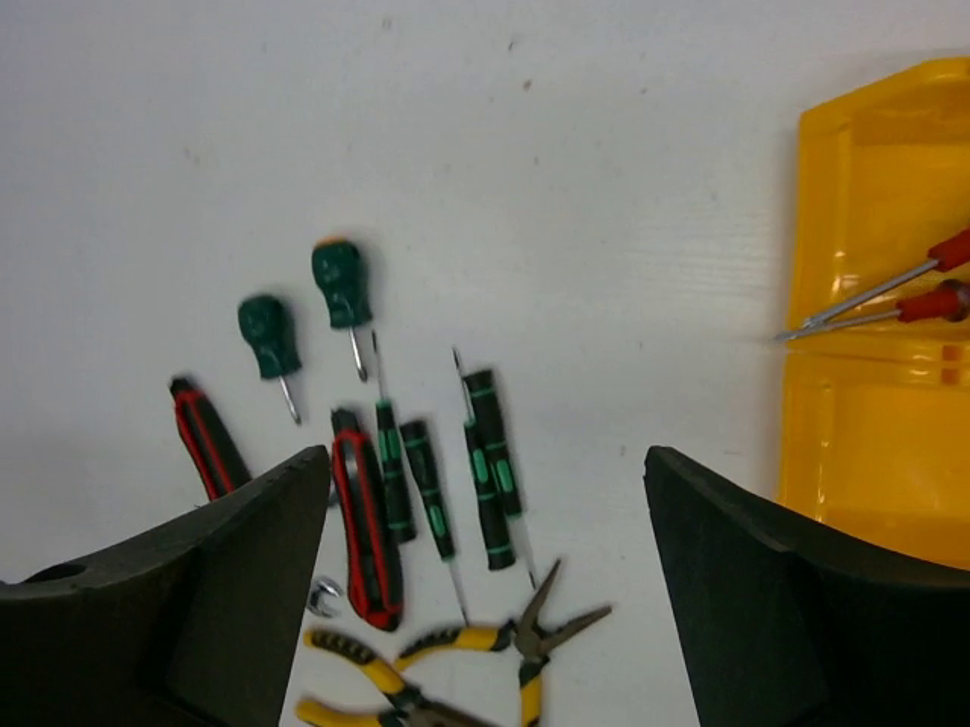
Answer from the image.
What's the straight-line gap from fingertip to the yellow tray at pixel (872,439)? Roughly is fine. About 11 inches
